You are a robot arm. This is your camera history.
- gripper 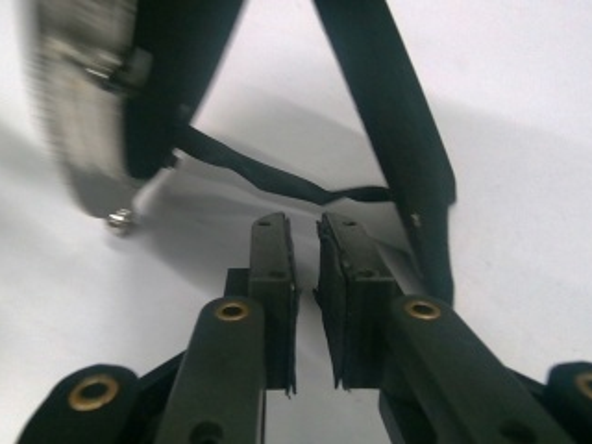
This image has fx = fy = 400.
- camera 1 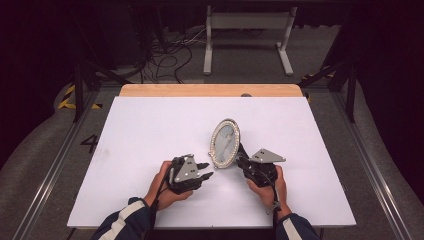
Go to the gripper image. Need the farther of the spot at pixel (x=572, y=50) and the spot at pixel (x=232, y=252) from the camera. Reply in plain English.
Between the spot at pixel (x=572, y=50) and the spot at pixel (x=232, y=252), the greater distance from the camera belongs to the spot at pixel (x=572, y=50).
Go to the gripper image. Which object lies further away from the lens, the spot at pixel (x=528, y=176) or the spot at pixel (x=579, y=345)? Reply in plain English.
Of the spot at pixel (x=528, y=176) and the spot at pixel (x=579, y=345), the one with the larger depth is the spot at pixel (x=528, y=176).
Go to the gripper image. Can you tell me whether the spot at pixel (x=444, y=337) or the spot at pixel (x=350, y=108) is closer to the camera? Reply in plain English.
Out of the spot at pixel (x=444, y=337) and the spot at pixel (x=350, y=108), closest to the camera is the spot at pixel (x=444, y=337).
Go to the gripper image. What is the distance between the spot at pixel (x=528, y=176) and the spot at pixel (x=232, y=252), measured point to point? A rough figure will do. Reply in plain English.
Going straight from the spot at pixel (x=528, y=176) to the spot at pixel (x=232, y=252) covers 13 cm.
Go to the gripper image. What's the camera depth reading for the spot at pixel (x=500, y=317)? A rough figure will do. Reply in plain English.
Seen from the camera, the spot at pixel (x=500, y=317) lies at a depth of 13 cm.
